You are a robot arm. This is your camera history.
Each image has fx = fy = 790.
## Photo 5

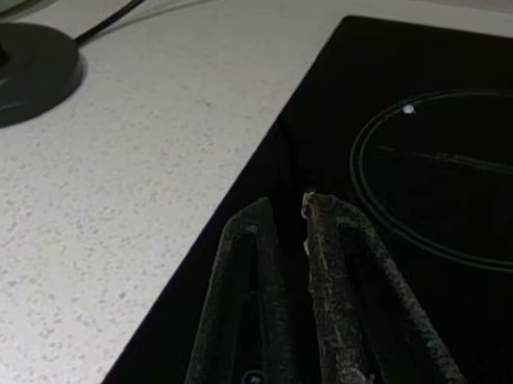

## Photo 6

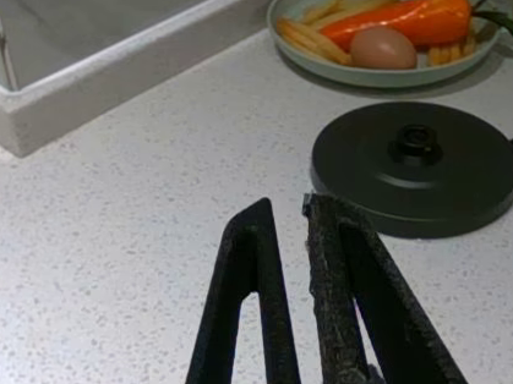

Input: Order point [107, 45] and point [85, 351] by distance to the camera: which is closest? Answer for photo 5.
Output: Point [85, 351], by the look of it.
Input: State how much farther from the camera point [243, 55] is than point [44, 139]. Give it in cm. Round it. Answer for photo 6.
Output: Around 10 centimetres, I think.
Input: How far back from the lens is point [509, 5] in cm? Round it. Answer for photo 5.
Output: It's about 66 centimetres away.
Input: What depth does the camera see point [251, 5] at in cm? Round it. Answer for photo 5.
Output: 70 centimetres, roughly.
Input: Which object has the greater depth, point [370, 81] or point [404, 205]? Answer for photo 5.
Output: That would be point [370, 81].
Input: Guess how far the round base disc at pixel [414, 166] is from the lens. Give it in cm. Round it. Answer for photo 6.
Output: About 53 centimetres.
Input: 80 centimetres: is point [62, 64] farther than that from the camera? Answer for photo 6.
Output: No
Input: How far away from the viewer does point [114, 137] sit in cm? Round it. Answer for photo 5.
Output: I'd estimate 55 centimetres.
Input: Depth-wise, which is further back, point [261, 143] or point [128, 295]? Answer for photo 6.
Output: Point [261, 143] lies farther out.
